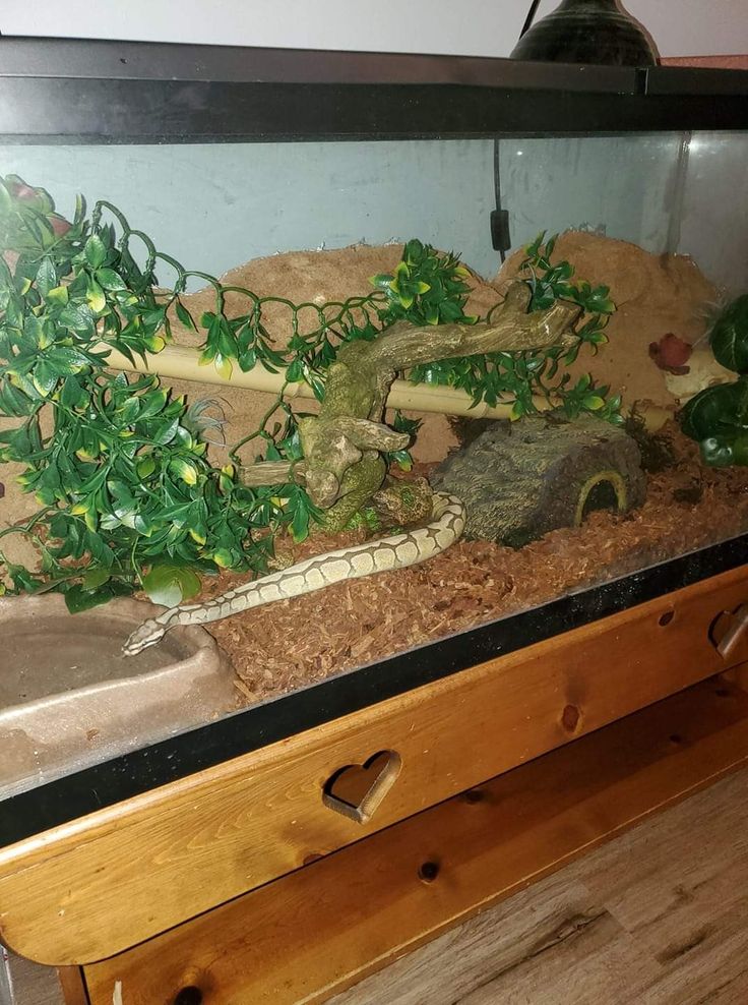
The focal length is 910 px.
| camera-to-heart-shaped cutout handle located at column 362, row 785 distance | 952 mm |
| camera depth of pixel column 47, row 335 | 685 mm |
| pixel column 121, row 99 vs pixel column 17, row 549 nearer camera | pixel column 121, row 99 |
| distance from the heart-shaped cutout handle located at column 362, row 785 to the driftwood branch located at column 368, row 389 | 416 mm |
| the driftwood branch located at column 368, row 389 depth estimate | 849 mm |
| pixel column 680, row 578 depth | 949 mm |
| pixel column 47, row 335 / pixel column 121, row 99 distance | 185 mm |
